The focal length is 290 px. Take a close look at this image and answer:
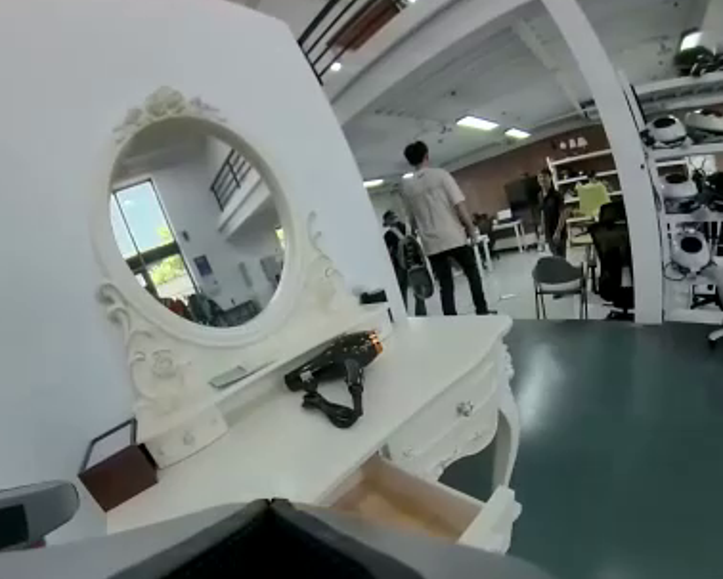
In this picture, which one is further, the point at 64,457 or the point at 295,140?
the point at 295,140

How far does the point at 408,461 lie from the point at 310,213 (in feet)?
2.246

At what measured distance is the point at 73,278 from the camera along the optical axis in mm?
443

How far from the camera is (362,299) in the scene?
3.136 ft

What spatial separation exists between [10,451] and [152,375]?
0.395 metres

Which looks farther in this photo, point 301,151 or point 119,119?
point 301,151

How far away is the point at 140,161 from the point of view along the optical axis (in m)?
0.573

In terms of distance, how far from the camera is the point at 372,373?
0.636 metres

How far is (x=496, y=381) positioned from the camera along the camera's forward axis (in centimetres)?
66.6

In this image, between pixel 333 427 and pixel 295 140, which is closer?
pixel 333 427

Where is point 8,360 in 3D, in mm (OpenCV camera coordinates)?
(-719, 98, 304)

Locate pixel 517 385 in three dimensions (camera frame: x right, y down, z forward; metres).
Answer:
(1.003, 0.543, 1.754)

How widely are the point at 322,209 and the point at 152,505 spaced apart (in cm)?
88.9

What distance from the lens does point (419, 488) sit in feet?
1.212

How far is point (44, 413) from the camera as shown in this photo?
336 millimetres

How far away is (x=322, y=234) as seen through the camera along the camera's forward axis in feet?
2.908

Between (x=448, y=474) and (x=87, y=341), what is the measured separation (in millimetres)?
1434
